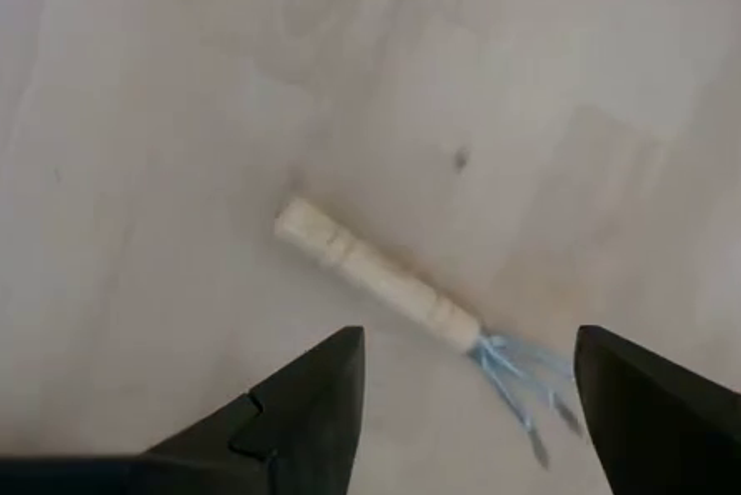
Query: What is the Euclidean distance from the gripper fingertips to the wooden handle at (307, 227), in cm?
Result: Approx. 12cm.
